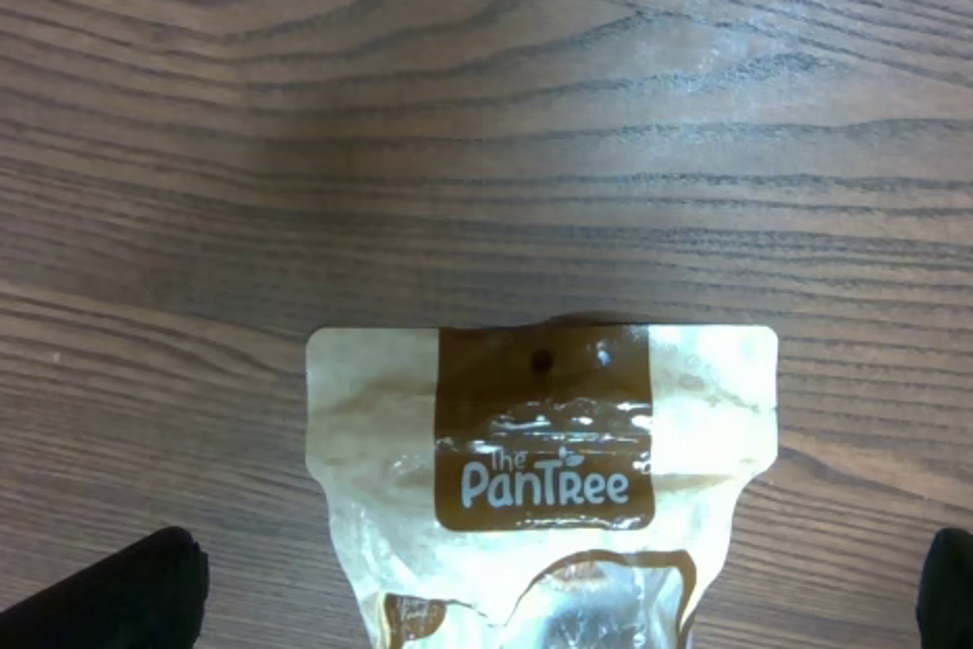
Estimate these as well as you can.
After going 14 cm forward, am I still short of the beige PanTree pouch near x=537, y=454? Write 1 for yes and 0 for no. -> 0
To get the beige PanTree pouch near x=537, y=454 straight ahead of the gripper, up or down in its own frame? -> down
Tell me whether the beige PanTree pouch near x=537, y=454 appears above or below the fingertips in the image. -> above
